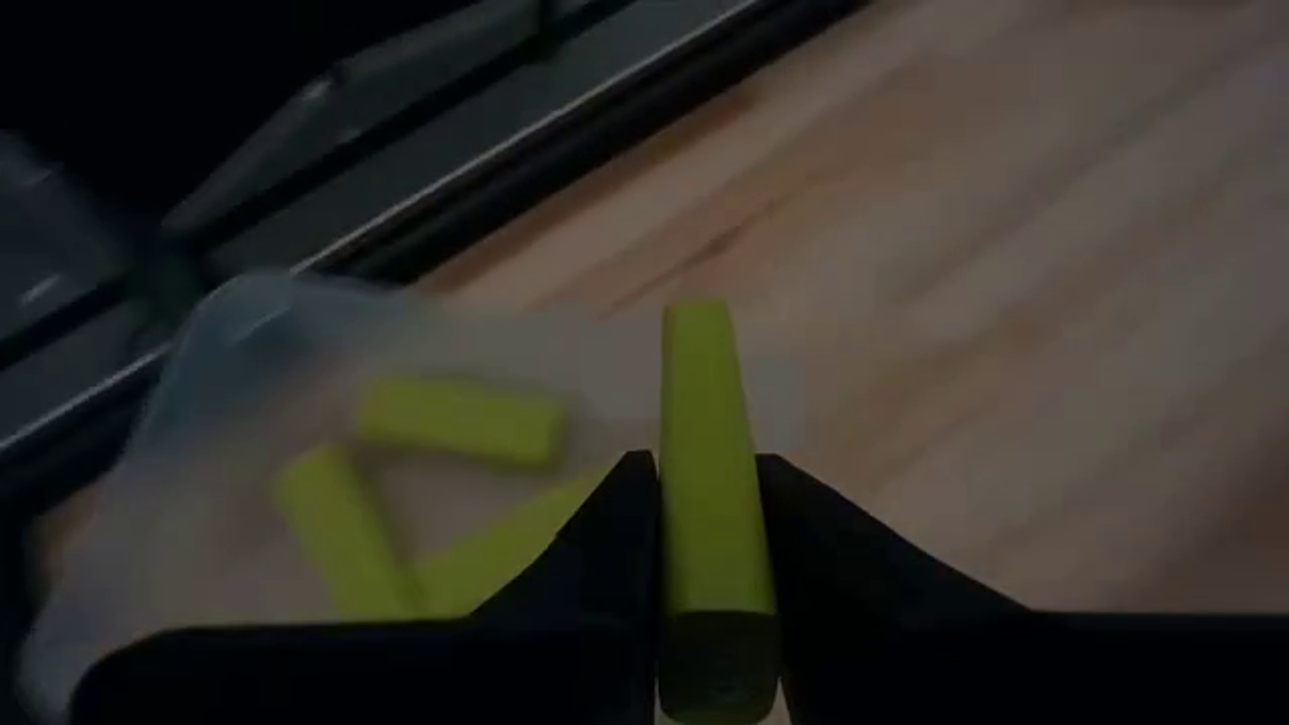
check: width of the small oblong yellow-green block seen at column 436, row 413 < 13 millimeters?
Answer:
No
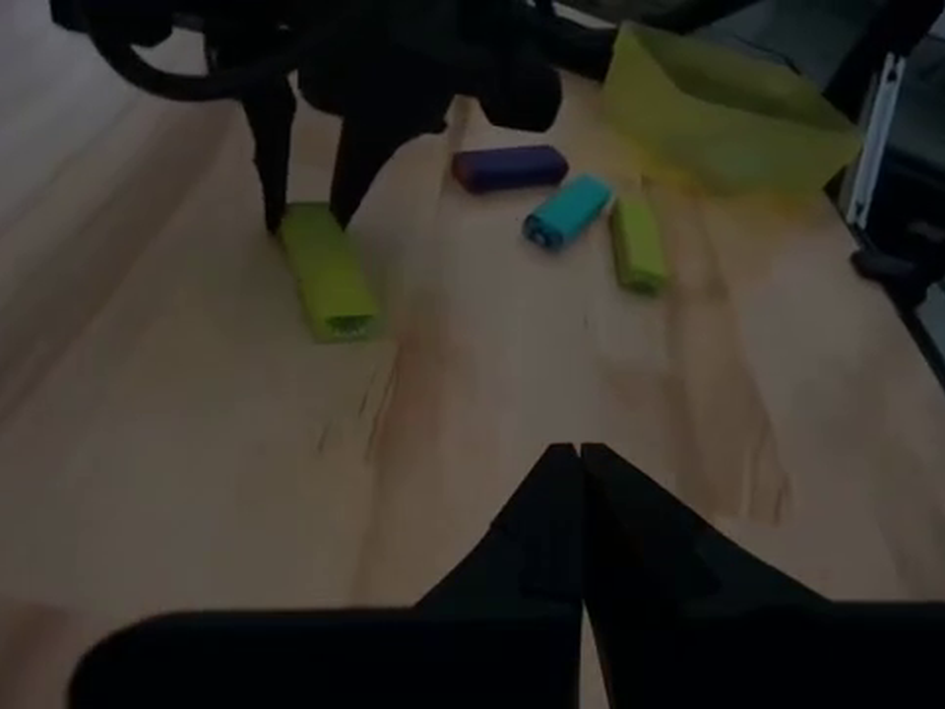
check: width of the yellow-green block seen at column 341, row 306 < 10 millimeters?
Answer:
No
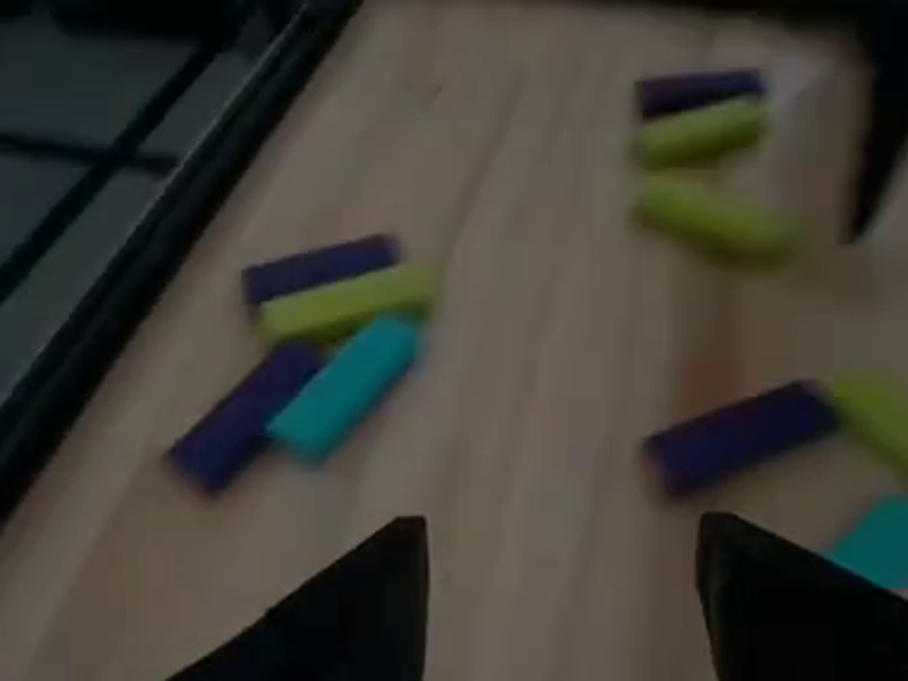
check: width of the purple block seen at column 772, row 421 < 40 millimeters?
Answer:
Yes
